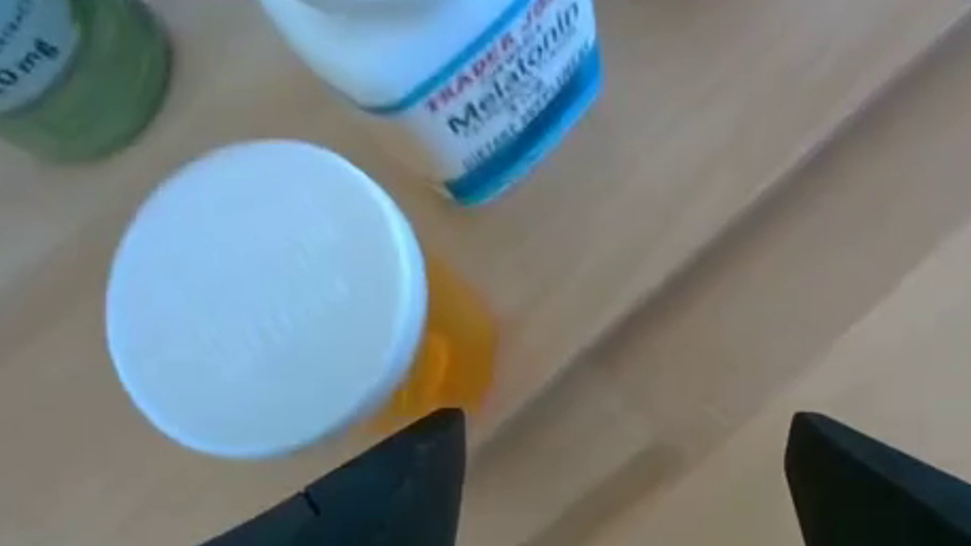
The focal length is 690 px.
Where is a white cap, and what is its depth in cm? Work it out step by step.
Location: (275, 302)
Edge pixels: (117, 371), (409, 224)
Apparent size = √((409 - 117)² + (371 - 224)²) = 327 px
Real size ≈ 4.4 cm
Distance from the camera = focal length · real size / apparent size = 690 · 4.4 / 327 = 9.3 cm
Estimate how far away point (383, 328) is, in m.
0.090
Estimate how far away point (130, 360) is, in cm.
9.2
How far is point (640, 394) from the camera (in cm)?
19.6
